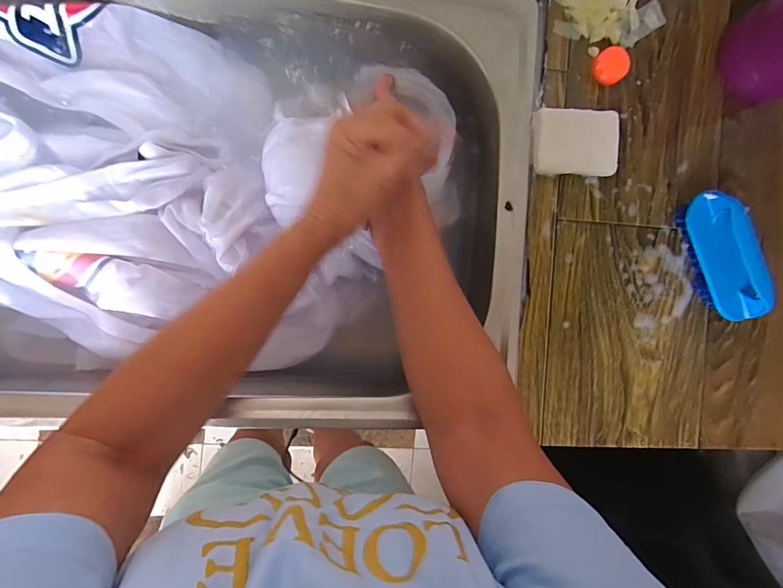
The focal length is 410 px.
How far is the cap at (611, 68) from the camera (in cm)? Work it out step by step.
Edges: (611, 46), (611, 86)
True size ~ 3.8 cm
Size in the image = 86 - 46 = 40 px
Depth = focal length * true size / size in the image = 410 * 3.8 / 40 = 39.0 cm
